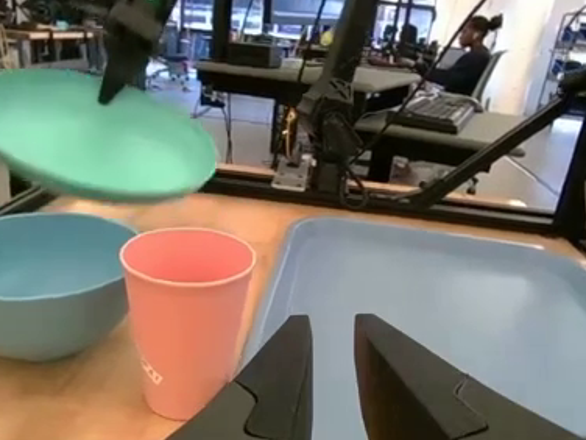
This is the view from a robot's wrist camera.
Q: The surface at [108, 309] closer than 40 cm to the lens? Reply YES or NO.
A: YES.
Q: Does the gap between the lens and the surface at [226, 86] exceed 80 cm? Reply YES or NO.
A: YES.
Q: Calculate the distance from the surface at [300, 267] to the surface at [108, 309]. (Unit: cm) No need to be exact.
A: roughly 25 cm
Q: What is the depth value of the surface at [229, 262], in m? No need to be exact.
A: 0.33 m from the camera.
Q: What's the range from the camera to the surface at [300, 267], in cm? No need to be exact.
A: 55 cm from the camera.
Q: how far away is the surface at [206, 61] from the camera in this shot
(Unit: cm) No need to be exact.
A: 127 cm.
